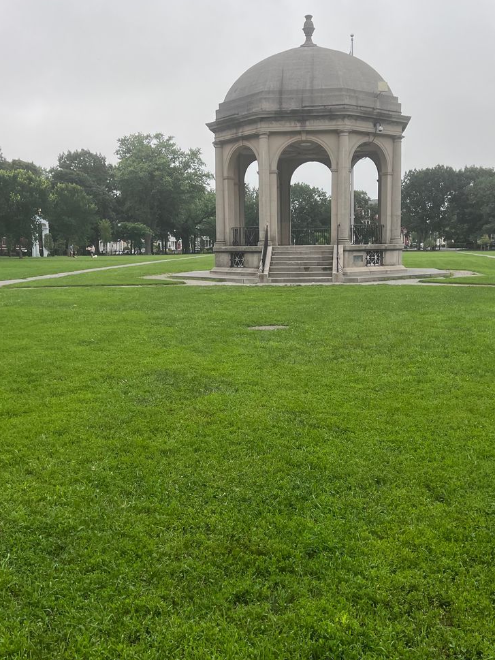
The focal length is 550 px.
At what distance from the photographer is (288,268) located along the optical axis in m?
24.8

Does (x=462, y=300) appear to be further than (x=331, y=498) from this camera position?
Yes

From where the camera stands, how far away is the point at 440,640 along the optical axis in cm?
311

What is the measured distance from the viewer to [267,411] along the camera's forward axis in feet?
21.8

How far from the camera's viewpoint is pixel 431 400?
6830 mm

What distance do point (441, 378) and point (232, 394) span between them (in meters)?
2.99

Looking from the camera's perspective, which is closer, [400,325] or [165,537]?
[165,537]

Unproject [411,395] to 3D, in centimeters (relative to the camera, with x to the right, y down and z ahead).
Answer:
(211, 83, 705)

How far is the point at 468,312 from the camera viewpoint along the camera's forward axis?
13472 mm

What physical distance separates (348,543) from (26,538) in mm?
2364

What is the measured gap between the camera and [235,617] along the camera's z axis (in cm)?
335

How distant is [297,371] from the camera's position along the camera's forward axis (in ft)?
27.4

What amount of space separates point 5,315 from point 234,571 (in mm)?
12554

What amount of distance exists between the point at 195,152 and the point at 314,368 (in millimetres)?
73635

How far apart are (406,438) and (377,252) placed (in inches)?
862

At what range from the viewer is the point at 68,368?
8.76 m

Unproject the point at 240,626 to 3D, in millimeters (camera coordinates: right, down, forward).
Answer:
(-41, 1730, 3287)

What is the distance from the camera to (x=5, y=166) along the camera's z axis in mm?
76770

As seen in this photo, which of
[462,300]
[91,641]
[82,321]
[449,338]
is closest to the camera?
[91,641]

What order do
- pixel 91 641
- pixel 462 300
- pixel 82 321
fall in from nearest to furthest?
pixel 91 641
pixel 82 321
pixel 462 300

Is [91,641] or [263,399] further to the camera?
[263,399]

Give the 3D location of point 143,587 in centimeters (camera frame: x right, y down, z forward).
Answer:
(-67, 165, 364)

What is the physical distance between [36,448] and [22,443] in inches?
8.5
